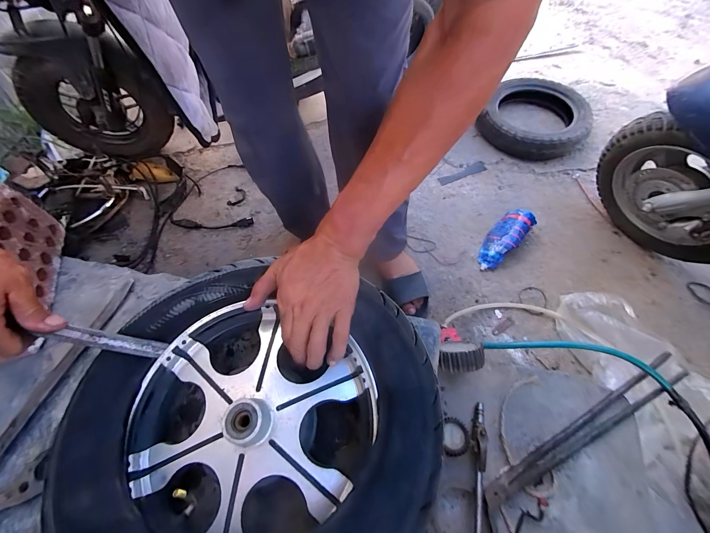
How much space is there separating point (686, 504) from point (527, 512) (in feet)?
1.160

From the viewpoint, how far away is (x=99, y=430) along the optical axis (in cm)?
30.5

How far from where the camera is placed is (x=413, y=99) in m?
0.281

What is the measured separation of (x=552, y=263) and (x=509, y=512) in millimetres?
691

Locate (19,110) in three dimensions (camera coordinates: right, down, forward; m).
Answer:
(-1.180, -0.548, 1.096)

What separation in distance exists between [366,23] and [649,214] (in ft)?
2.900

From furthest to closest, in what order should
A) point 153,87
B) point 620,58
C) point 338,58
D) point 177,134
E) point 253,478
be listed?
point 620,58, point 177,134, point 153,87, point 338,58, point 253,478

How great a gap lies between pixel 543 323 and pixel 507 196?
0.443 m

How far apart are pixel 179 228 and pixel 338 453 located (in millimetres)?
937

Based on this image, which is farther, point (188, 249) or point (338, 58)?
point (188, 249)

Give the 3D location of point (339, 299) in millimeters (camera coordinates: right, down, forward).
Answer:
(-18, 36, 347)

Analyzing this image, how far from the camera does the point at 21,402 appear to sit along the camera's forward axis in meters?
0.401

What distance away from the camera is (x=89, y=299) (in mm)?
469

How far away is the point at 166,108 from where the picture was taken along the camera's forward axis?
3.375 feet

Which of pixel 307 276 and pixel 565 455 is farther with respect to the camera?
pixel 565 455

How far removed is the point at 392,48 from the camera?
1.366ft

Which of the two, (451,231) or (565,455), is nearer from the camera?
(565,455)

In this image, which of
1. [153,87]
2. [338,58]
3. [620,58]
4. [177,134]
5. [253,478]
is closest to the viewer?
[253,478]

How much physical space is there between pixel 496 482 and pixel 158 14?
38.27 inches

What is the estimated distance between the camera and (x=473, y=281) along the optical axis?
0.875 metres

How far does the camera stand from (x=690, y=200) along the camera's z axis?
0.684 meters

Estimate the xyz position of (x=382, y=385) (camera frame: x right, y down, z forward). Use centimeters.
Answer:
(2.9, 12.2, 32.1)

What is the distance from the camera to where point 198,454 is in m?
0.316
